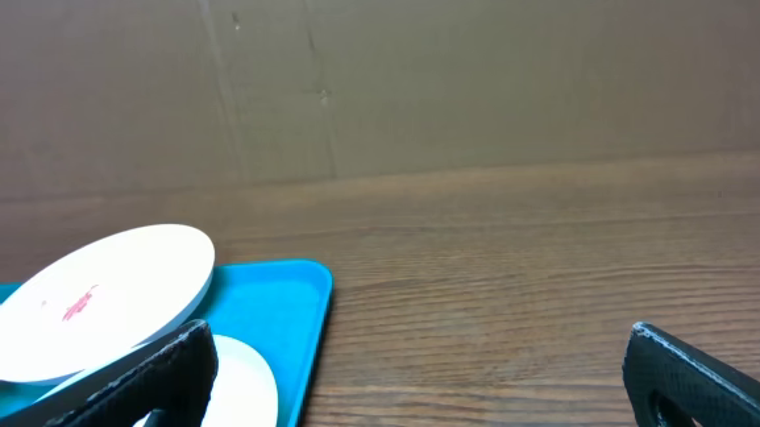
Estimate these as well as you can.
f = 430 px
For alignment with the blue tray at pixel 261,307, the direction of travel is left.
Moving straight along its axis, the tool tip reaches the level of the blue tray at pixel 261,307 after twenty-four centimetres.
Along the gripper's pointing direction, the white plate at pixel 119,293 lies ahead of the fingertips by twenty-five centimetres.
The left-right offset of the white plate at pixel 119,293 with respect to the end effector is twenty-nine centimetres to the left.
